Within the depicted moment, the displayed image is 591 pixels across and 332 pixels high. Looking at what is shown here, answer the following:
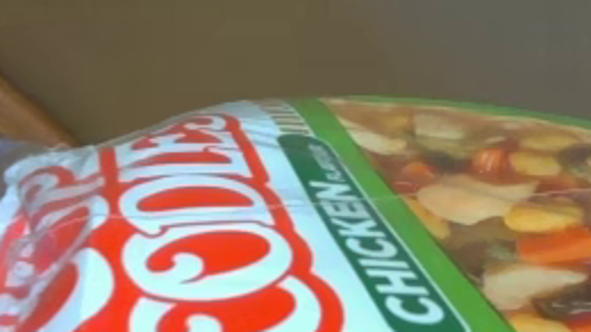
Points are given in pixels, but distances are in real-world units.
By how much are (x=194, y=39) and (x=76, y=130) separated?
78 millimetres

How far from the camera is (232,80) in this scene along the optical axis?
260 millimetres

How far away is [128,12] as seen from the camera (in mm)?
257

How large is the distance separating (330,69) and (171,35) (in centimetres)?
5.6

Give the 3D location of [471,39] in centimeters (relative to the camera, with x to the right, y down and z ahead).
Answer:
(5.3, -3.8, 21.5)

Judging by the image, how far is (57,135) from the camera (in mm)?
304

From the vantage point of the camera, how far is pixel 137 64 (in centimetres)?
27.2

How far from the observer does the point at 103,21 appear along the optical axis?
264mm

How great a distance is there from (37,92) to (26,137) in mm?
18

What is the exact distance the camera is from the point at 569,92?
0.699ft

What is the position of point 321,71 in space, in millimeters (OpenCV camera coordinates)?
(9, -31, 243)

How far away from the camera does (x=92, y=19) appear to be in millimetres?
266

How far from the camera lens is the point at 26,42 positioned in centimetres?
28.5

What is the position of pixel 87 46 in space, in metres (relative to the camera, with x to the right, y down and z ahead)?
(-0.071, -0.042, 0.275)

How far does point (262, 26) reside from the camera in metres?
0.241
